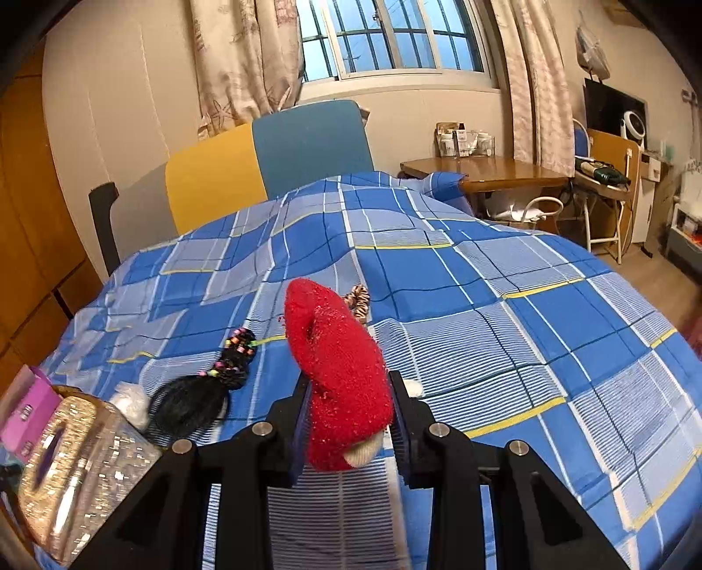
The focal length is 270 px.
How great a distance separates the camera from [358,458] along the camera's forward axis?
90mm

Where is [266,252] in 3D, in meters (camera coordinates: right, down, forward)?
(-0.172, -0.114, 0.539)

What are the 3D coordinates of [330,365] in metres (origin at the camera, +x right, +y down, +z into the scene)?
(-0.007, 0.021, 0.098)

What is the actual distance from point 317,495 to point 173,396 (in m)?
0.178

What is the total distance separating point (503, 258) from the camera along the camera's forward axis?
37.2cm

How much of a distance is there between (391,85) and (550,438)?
137.0 cm

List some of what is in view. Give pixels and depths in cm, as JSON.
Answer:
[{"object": "bed", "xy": [483, 307], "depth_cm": 30.0}]

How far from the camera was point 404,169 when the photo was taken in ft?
3.354

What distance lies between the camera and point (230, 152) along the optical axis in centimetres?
76.3

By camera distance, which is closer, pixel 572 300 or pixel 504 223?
pixel 572 300

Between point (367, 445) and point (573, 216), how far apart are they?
1.853m

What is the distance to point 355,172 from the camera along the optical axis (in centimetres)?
83.8

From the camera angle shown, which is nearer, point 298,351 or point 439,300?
point 298,351

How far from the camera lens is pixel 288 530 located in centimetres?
14.8

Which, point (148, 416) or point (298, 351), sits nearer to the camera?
point (298, 351)

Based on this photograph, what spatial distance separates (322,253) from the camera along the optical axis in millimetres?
462

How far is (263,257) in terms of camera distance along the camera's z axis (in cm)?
54.0

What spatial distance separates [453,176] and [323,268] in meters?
0.543
